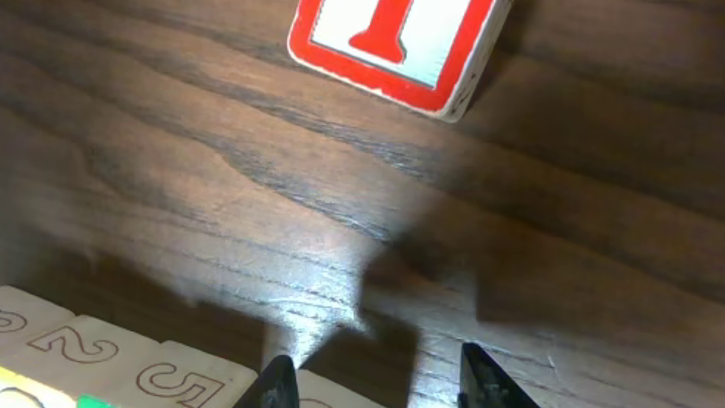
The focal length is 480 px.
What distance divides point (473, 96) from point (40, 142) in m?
0.120

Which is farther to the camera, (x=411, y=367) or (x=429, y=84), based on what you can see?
(x=411, y=367)

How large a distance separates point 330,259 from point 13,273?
0.339 ft

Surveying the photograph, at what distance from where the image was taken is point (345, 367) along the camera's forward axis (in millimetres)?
119

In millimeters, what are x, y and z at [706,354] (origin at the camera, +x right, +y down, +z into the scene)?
(71, 31, 96)

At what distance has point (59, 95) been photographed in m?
0.132

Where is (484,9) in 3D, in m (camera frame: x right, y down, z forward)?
(0.018, -0.029, 0.072)

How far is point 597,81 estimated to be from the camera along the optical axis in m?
0.096

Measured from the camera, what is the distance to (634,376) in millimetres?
101

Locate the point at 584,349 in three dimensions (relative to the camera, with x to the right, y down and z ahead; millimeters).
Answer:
(48, 32, 103)

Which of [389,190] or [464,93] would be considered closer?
[464,93]

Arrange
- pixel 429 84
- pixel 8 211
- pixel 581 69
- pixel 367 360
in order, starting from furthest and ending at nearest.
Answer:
pixel 8 211 → pixel 367 360 → pixel 581 69 → pixel 429 84

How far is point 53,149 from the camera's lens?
13.5 cm

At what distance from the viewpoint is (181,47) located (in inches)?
4.73

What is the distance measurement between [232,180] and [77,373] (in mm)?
58

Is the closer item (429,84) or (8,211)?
(429,84)

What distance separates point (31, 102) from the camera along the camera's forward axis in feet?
0.443

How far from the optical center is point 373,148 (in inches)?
4.33

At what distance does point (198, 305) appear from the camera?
12.8 cm

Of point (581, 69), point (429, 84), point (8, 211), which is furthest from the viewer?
point (8, 211)

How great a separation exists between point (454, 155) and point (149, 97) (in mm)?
80

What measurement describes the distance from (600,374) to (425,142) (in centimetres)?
6.4

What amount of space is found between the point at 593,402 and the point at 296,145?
89 millimetres
